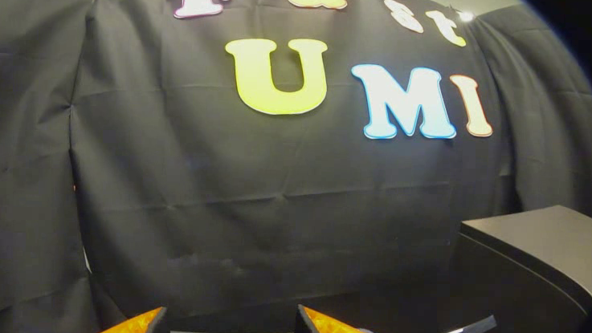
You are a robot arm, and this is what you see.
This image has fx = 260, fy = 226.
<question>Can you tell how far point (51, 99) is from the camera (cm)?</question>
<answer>~45.3 centimeters</answer>
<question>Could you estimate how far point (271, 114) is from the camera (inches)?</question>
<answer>~30.8 inches</answer>
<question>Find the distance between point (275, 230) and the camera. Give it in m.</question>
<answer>~0.749 meters</answer>
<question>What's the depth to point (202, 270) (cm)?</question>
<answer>~66.3 centimeters</answer>
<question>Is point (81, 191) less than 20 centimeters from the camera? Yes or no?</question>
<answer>no</answer>
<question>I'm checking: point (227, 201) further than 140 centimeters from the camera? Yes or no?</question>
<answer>no</answer>
